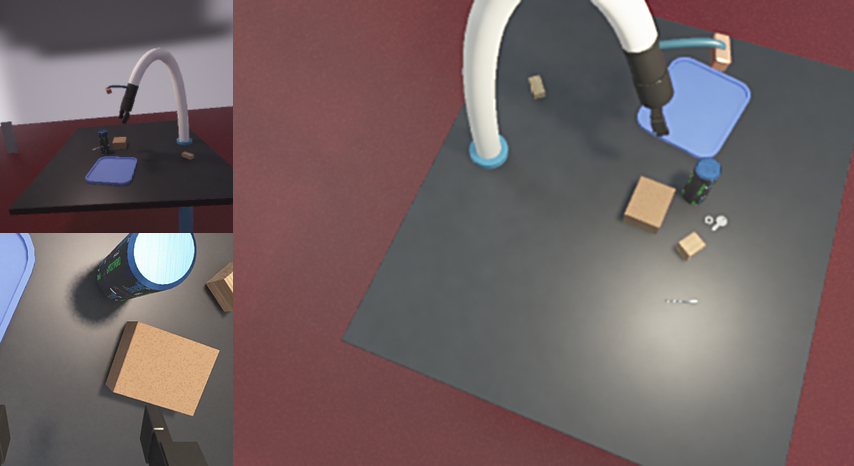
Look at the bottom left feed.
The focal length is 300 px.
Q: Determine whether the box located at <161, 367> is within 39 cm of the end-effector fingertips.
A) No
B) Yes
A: B
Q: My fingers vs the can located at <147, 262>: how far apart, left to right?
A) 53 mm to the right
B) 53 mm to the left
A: A
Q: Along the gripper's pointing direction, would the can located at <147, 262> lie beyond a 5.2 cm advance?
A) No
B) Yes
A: B
